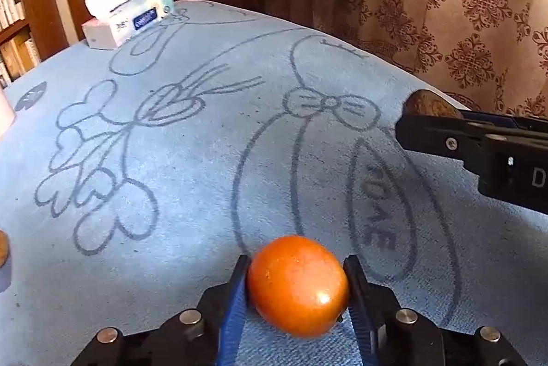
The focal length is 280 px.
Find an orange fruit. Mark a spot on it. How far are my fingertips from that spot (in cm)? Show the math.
Where the fingertips would meet: pixel (295, 266), depth: about 13.1 cm
Orange fruit: pixel (297, 286), depth: about 9.4 cm
Forward = object depth - fingertip depth = 9.4 - 13.1 = -3.7 cm
Right of the fingertips: about 0.1 cm
Down from the fingertips: about -0.2 cm
Straight-line distance = sqrt(forward^2 + right^2 + down^2) = sqrt((-3.7)^2 + 0.1^2 + (-0.2)^2) = 3.7 cm
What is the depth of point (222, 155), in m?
0.18
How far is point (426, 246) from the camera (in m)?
0.14
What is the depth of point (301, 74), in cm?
24.0
